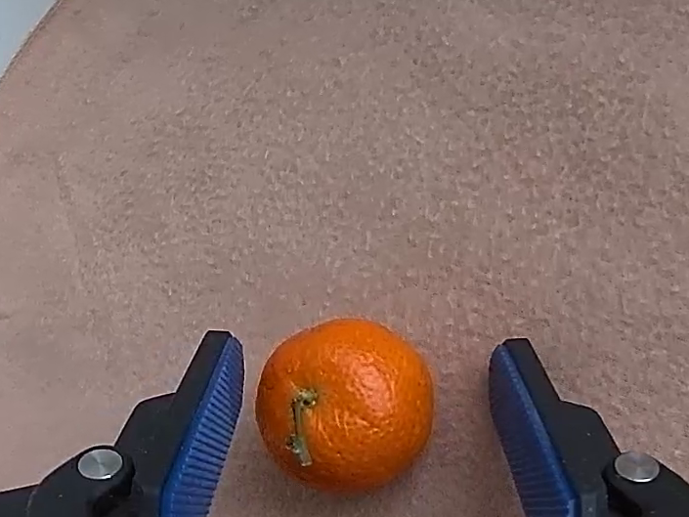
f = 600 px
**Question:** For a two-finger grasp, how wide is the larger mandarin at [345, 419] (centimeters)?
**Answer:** Somewhere near 3.7 cm.

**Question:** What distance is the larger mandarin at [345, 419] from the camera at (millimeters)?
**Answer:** Maybe 107 mm.

